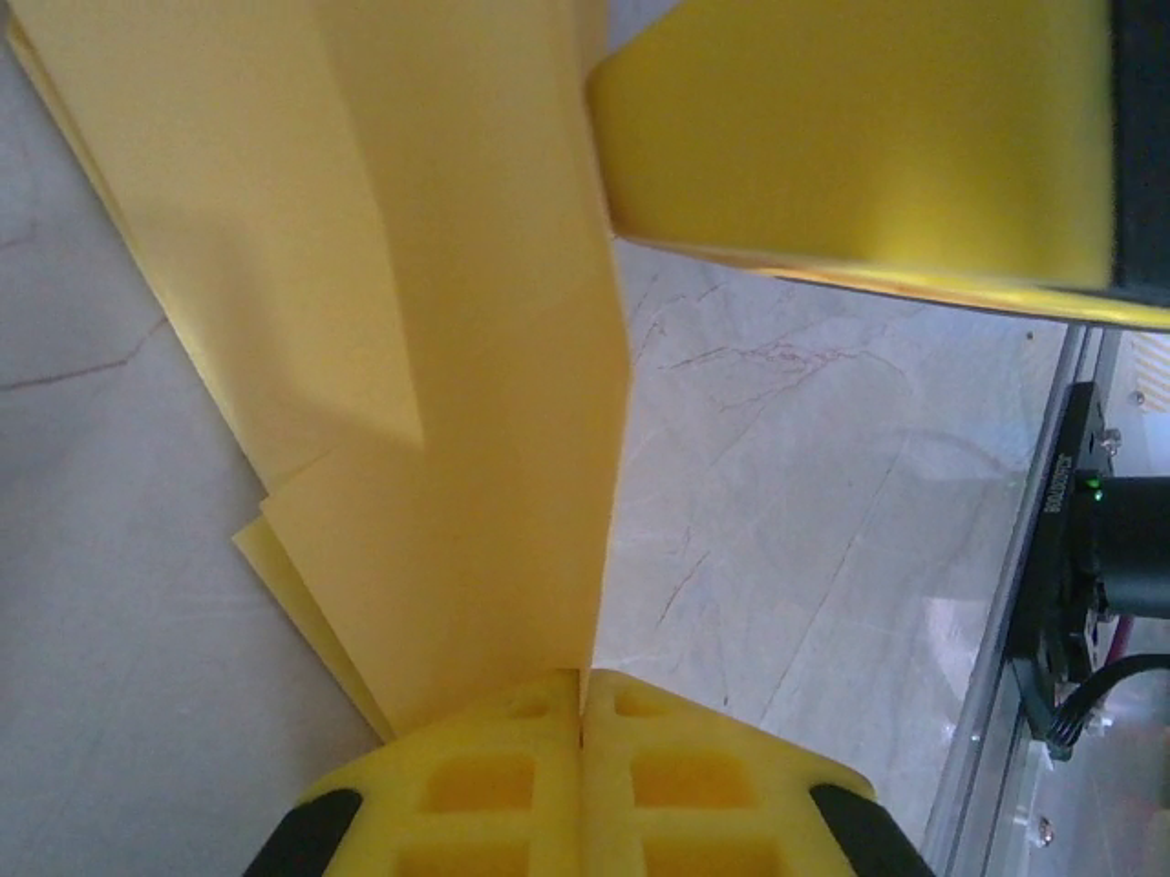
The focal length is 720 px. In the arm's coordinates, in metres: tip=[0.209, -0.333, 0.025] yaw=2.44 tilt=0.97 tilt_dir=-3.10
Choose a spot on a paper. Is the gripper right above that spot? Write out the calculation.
Paper: pixel (439, 366)
Where the gripper would land: (537, 703)
Gap right in the picture ≈ -0.020 m
Gap up in the picture ≈ 0.044 m
Picture right, in the arm's axes = (cos(yaw), sin(yaw)) = (cos(2.44), sin(2.44)) = (-0.764, 0.645)
Picture up, in the arm's axes = (-sin(yaw), cos(yaw)) = (-0.645, -0.764)
Move = gap right × picture right + gap up × picture up = -0.020 × (-0.764, 0.645) + 0.044 × (-0.645, -0.764) = (-0.013, -0.047) m
Target = tip + move = (0.209, -0.333) + (-0.013, -0.047) = (0.196, -0.380) m
Distance to move = √((-0.013)² + (-0.047)²) = 0.049 m
Lined up (within 0.02 m)? 0.049 ≥ 0.02, so no
